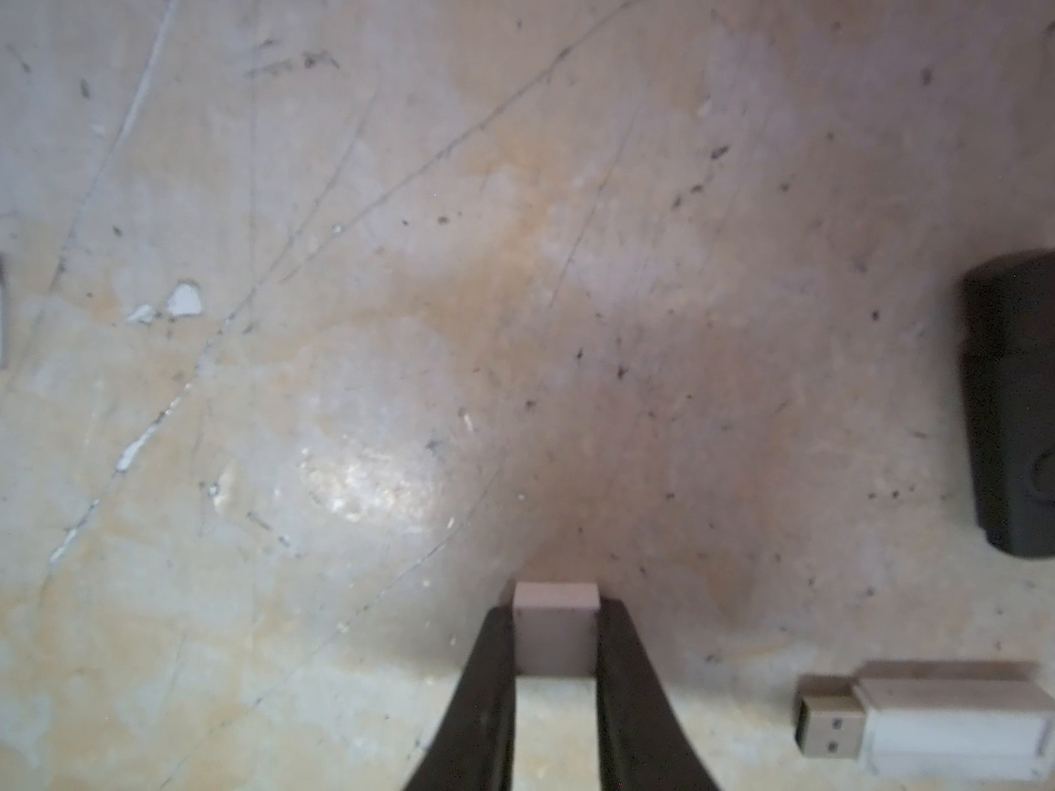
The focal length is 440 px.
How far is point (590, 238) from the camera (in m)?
0.083
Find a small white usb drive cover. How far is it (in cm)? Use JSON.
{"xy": [557, 633], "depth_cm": 9.1}
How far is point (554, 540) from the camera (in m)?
0.096
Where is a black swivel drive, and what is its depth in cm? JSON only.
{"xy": [1030, 404], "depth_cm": 8.0}
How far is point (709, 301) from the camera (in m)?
0.085
